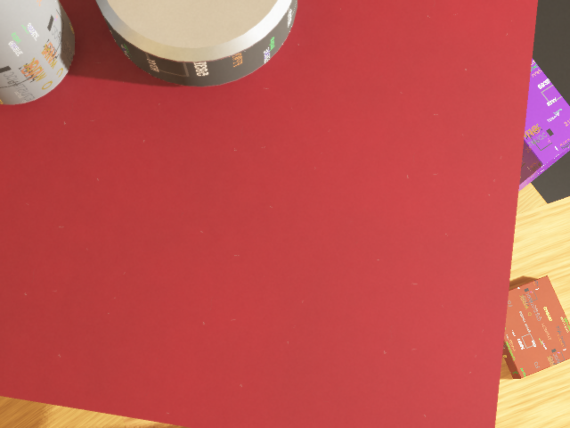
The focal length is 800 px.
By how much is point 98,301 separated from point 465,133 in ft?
0.556

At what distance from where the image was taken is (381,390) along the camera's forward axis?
0.318 meters

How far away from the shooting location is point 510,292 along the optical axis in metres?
0.822

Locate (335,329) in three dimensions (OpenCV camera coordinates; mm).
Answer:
(20, 47, 323)

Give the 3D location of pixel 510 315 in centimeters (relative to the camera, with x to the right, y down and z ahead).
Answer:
(23.2, 10.4, 81.7)

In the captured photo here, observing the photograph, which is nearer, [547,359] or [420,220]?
[420,220]

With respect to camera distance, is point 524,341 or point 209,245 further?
point 524,341

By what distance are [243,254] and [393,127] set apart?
0.276 ft

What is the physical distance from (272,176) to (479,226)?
8.9 centimetres

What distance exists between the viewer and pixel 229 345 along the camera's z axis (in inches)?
12.64

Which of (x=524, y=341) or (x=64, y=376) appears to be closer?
(x=64, y=376)

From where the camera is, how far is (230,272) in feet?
1.074

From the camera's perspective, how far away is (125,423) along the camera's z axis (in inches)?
32.23

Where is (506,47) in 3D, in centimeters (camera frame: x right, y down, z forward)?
(9.7, -7.3, 34.9)

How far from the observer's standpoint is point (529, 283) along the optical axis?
2.705 ft

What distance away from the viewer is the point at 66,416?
0.820m

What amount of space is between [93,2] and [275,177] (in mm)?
114

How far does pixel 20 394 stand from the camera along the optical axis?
31.6cm

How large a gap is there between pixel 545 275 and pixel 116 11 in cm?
63.1

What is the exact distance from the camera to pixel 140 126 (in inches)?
13.41

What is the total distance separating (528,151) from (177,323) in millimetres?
454
